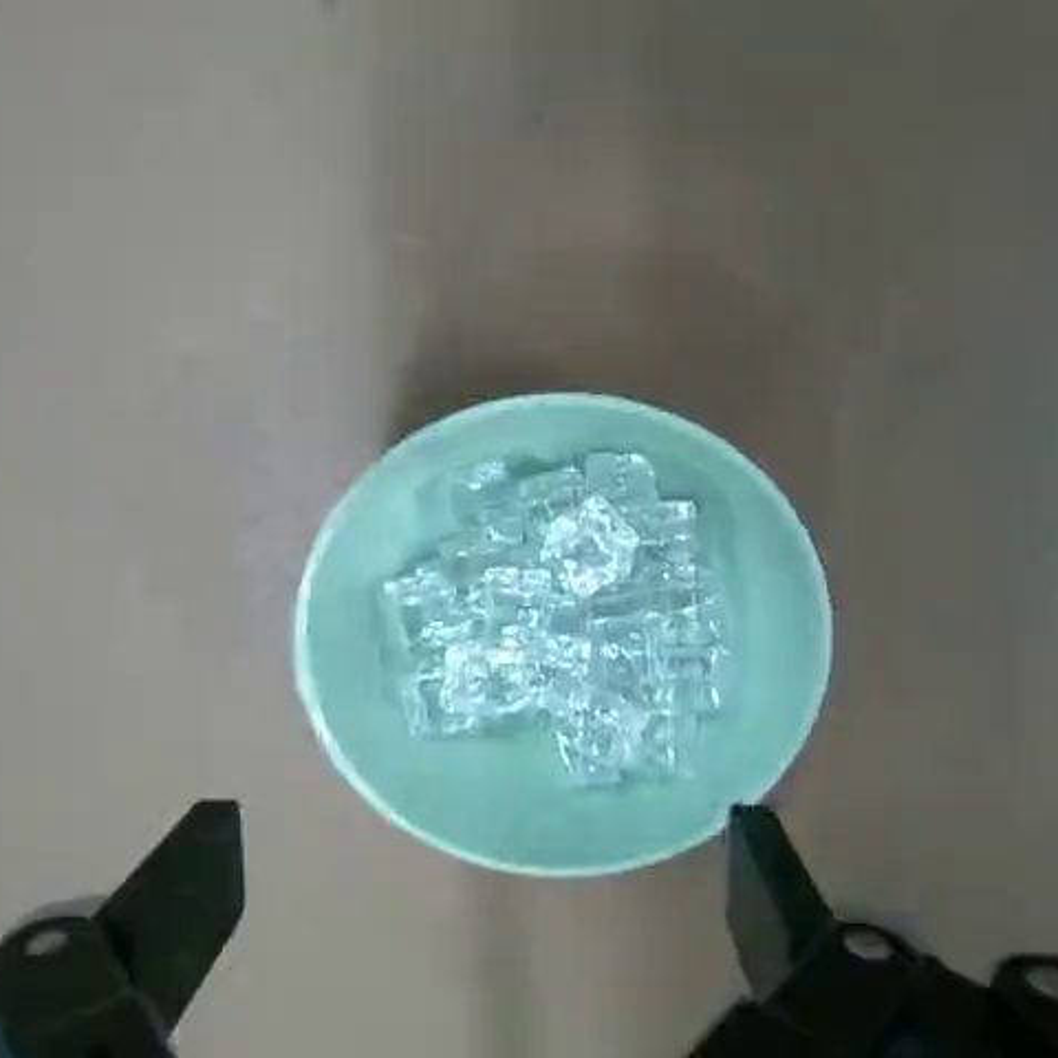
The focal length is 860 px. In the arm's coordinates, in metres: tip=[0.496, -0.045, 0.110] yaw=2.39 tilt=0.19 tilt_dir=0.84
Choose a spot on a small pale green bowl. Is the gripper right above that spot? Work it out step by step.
Small pale green bowl: at (490, 803)
Where the gripper would land: (509, 613)
Offset right in the image ≈ -0.006 m
Offset up in the image ≈ -0.054 m
Image right, in the arm's axes = (cos(yaw), sin(yaw)) = (cos(2.39), sin(2.39)) = (-0.731, 0.683)
Image up, in the arm's axes = (-sin(yaw), cos(yaw)) = (-0.683, -0.731)
Move = offset right * image right + offset up * image up = -0.006 * (-0.731, 0.683) + (-0.054) * (-0.683, -0.731) = (0.041, 0.035) m
Goal = tip + move = (0.496, -0.045) + (0.041, 0.035) = (0.537, -0.010) m
Length of the move = sqrt(0.041^2 + 0.035^2) = 0.054 m
Lined up (within 0.02 m)? 0.054 >= 0.02, so no
